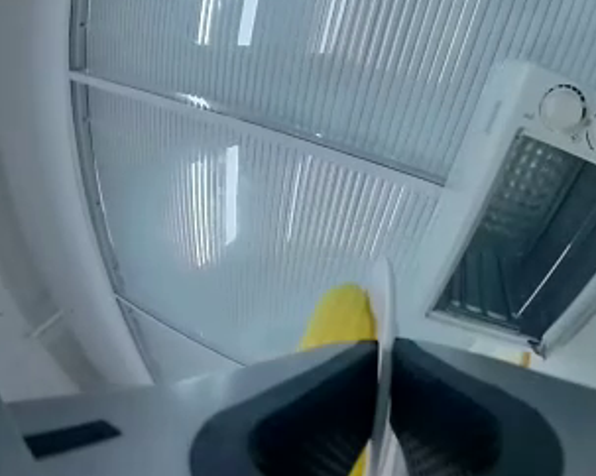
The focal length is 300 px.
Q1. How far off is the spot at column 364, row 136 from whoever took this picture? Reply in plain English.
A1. Along the camera's viewing axis, the spot at column 364, row 136 is 23.9 in out.

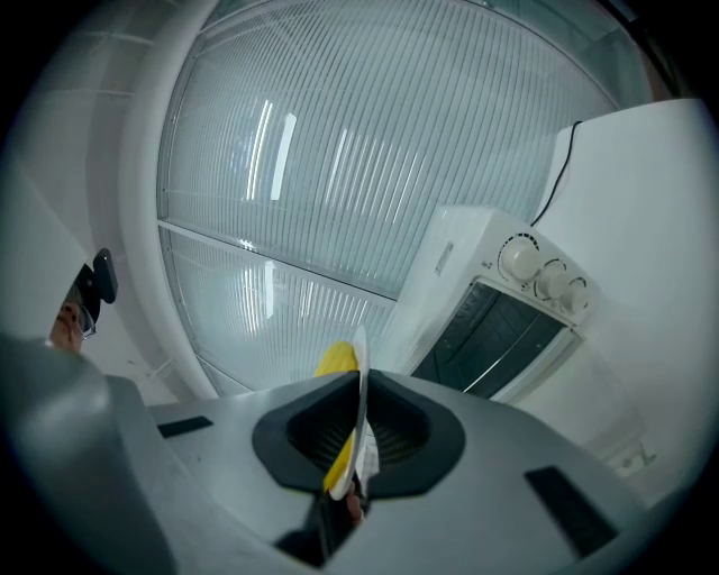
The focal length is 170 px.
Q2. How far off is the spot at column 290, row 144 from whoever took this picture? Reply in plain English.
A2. Along the camera's viewing axis, the spot at column 290, row 144 is 14.5 in out.

